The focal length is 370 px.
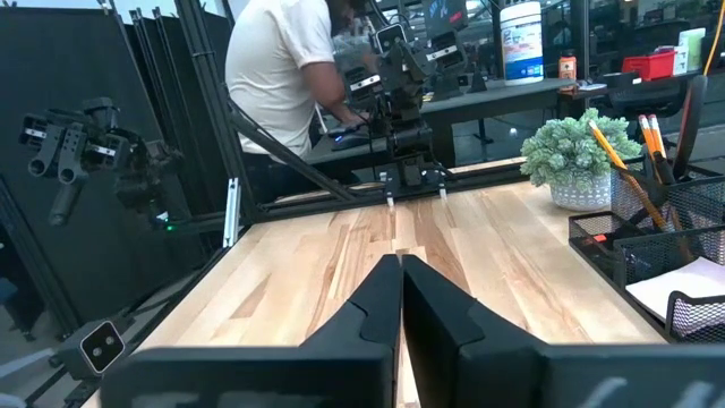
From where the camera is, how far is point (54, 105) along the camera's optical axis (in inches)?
72.76

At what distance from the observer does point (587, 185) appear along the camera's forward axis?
1.641 feet

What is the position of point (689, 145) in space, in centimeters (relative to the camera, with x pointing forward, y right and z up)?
(34.6, 30.3, 5.7)

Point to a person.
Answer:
(279,68)

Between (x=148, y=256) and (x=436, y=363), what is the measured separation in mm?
2594

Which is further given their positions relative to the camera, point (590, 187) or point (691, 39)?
point (691, 39)

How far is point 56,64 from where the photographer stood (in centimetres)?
187.5

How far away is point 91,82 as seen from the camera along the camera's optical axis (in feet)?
6.645

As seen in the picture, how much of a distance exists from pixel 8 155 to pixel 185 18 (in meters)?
1.657

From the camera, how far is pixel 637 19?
244.6cm

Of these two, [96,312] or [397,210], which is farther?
[96,312]

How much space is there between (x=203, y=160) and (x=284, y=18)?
1.981 metres

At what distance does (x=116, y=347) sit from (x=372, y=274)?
0.441m

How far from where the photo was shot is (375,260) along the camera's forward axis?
531mm

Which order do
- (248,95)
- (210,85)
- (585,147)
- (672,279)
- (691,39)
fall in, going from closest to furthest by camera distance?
1. (672,279)
2. (585,147)
3. (210,85)
4. (248,95)
5. (691,39)

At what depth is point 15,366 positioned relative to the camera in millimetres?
1849

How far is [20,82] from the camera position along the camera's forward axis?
1.732 meters

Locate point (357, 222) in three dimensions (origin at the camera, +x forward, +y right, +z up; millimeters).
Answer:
(679, -21, -31)
